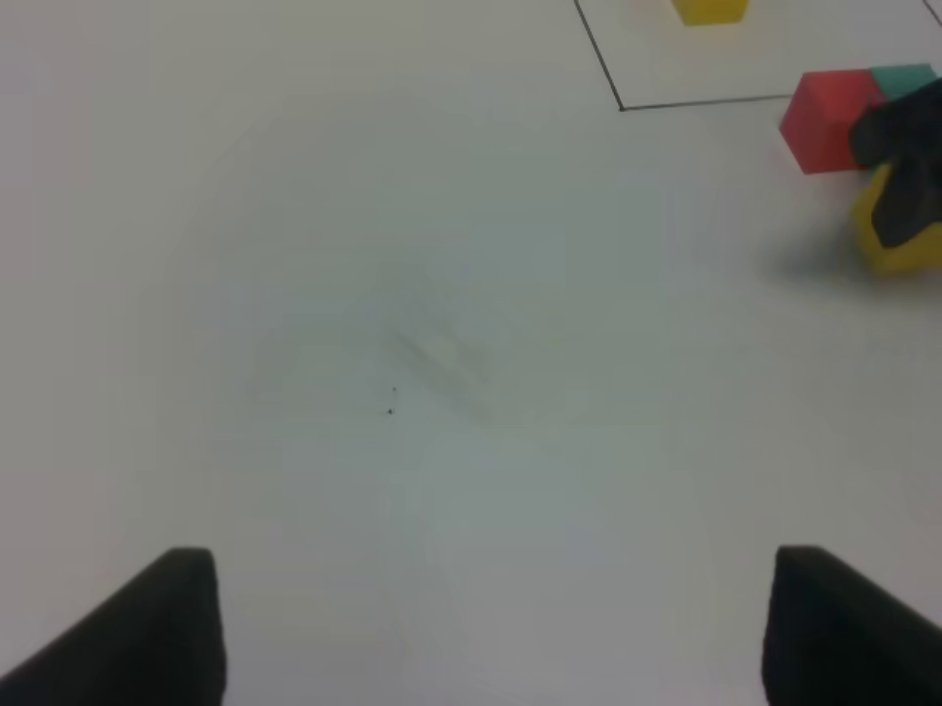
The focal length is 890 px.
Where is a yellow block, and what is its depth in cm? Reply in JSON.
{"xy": [898, 250], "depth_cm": 45.7}
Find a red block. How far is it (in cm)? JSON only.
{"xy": [827, 119], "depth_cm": 47.8}
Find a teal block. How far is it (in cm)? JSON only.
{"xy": [901, 81], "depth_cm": 49.3}
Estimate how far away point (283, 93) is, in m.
0.506
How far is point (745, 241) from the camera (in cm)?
47.1
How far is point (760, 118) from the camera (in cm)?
52.8
